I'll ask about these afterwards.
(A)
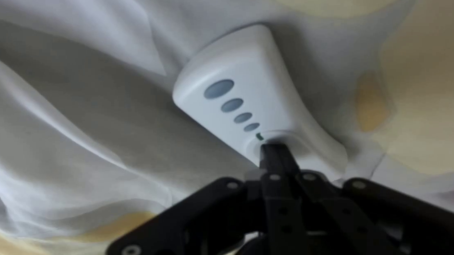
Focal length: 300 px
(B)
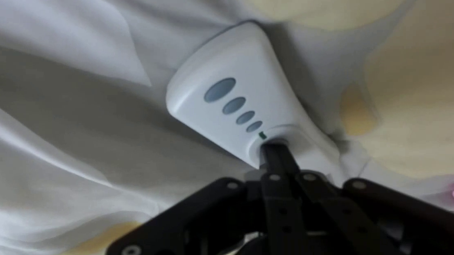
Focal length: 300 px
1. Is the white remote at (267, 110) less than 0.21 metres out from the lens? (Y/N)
Y
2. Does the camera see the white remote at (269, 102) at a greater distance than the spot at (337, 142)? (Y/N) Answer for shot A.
N
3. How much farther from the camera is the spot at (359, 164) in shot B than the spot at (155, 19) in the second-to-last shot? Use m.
0.069 metres
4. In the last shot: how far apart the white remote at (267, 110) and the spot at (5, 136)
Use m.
0.121 metres
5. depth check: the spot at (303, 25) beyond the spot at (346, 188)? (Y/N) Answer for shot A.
Y
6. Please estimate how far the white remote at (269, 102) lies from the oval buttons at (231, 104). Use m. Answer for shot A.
0.019 metres
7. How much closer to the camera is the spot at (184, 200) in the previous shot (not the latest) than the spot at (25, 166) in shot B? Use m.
0.033 metres
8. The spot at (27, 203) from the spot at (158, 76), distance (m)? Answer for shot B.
0.094 metres
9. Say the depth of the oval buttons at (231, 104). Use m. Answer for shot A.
0.155 metres
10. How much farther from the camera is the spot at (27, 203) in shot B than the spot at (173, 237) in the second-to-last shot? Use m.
0.061 metres
